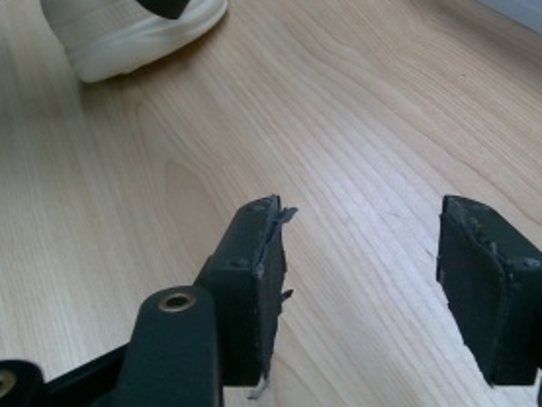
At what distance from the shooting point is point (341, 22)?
0.276m

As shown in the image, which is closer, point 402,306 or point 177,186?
point 402,306

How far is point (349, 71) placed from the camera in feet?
0.823

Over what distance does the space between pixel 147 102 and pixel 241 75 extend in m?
0.063

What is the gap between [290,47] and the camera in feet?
0.904

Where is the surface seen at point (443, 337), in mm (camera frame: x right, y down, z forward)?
(69, 54, 162)

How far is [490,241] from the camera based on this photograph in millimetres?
75

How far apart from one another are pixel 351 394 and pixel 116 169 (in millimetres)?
181

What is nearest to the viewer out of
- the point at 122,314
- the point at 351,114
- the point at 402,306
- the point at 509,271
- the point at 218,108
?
the point at 509,271

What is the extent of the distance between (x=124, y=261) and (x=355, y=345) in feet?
0.405

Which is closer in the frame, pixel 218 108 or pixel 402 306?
pixel 402 306

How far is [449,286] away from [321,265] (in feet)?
0.319

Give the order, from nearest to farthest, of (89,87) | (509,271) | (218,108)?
(509,271) → (218,108) → (89,87)

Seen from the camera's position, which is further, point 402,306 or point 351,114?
point 351,114

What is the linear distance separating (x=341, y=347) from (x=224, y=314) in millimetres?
111

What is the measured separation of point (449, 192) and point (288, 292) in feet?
0.290

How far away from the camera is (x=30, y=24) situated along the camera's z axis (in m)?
0.372

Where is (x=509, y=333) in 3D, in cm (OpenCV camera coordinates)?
(4.2, 2.3, 7.0)

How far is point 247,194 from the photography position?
0.736 ft

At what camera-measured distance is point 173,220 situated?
22.9 centimetres

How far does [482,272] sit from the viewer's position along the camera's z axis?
0.248 feet

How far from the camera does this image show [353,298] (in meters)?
0.180

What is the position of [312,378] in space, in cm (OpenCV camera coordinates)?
(1.7, 7.0, 16.9)
